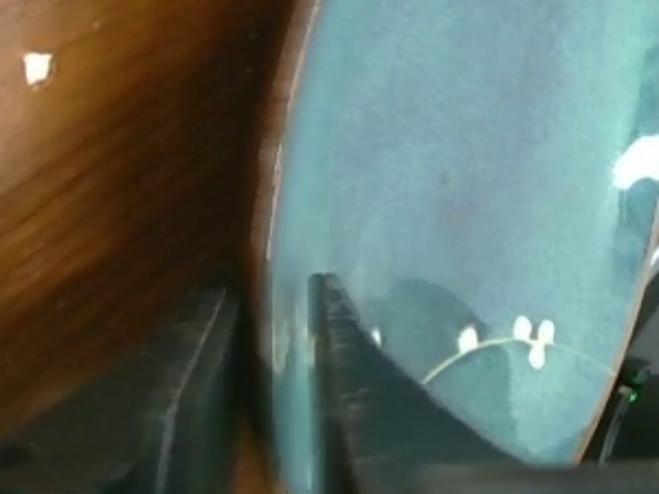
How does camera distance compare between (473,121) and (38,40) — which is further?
(473,121)

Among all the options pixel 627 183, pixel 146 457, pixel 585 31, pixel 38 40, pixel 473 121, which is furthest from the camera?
pixel 627 183

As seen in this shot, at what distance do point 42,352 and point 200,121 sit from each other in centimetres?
5.1

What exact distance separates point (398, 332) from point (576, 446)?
0.100 metres

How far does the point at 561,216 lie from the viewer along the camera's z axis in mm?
252

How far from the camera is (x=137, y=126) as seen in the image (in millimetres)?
153

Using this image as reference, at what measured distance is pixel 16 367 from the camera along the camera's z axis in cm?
14.7

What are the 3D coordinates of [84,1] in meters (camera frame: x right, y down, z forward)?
(-0.041, -0.041, 0.138)

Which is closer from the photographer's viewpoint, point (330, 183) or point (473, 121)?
point (330, 183)

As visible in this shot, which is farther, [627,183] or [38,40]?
[627,183]

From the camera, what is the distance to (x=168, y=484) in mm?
73

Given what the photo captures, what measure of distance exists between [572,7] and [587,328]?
3.97 inches

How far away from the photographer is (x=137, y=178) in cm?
15.6

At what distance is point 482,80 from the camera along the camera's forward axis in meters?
0.208

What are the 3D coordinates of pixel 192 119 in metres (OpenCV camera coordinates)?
(-0.026, -0.025, 0.162)

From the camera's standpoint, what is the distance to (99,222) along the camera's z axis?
0.499 feet

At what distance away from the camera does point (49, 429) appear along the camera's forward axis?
0.269 ft

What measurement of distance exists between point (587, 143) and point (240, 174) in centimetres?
12.3

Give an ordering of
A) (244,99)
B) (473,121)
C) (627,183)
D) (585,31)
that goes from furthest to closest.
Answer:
1. (627,183)
2. (585,31)
3. (473,121)
4. (244,99)

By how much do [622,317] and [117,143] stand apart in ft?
0.625

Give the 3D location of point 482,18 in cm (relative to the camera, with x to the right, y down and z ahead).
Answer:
(3.6, -5.5, 20.0)

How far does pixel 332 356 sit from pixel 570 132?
164 mm

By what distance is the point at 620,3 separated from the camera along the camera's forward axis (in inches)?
9.49
